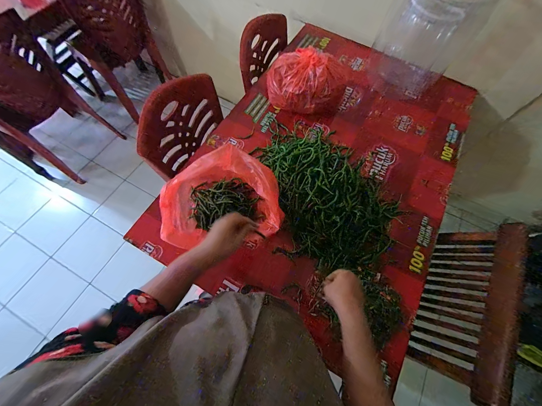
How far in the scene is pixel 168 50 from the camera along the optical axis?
1.74 meters

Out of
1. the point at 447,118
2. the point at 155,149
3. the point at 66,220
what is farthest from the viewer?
the point at 66,220

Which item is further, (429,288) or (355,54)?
(355,54)

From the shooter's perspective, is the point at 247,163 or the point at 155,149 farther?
the point at 155,149

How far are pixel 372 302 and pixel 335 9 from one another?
1617 millimetres

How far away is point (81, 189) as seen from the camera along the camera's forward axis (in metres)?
1.54

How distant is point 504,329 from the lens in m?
0.49

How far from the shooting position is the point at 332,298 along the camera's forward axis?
44.7 centimetres

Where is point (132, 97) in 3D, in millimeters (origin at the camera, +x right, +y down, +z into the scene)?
(-1094, -837, 1820)

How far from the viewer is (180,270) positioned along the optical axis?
42.1 cm

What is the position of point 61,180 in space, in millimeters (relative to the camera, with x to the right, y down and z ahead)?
(-1425, -150, 1558)

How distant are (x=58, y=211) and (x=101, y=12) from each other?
123.2cm

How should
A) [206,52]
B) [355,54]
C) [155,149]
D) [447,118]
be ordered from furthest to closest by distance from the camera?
1. [206,52]
2. [355,54]
3. [447,118]
4. [155,149]

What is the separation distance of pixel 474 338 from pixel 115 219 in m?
1.87

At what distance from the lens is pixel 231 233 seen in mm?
478

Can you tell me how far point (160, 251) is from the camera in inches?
25.95

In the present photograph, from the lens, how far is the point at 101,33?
1395 millimetres

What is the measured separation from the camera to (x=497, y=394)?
0.45m

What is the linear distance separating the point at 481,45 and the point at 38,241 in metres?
2.58

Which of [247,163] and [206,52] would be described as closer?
[247,163]

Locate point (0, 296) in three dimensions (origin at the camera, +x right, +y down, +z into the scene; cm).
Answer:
(-145.2, 50.5, 122.9)

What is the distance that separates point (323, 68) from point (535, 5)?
871mm

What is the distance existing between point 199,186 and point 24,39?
1212mm
